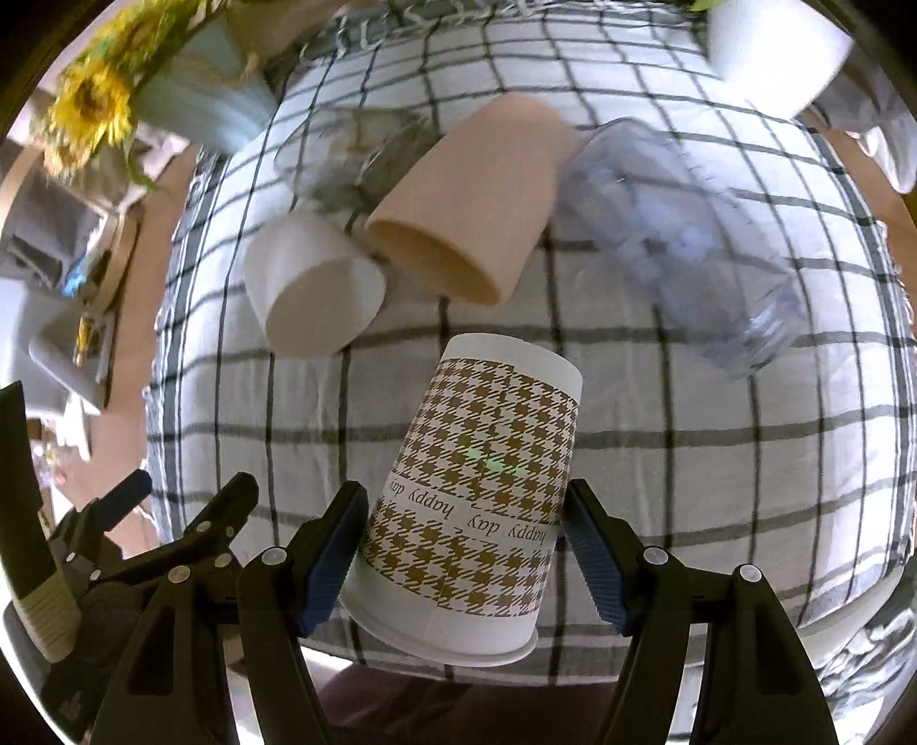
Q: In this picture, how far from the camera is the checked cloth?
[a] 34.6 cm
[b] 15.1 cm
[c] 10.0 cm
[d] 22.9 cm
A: [b]
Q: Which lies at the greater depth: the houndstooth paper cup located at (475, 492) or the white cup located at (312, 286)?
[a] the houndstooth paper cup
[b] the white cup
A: [b]
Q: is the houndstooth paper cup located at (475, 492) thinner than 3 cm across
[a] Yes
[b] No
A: [b]
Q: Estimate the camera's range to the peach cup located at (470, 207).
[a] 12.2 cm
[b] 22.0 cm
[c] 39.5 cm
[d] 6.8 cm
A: [a]
